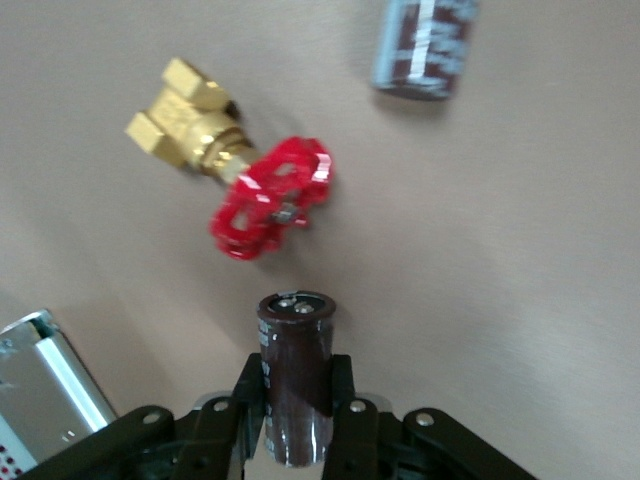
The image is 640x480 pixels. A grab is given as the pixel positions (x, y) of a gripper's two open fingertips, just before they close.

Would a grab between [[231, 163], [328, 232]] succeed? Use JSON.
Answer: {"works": true}

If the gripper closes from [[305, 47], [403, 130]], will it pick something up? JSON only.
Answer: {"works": false, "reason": "misses"}

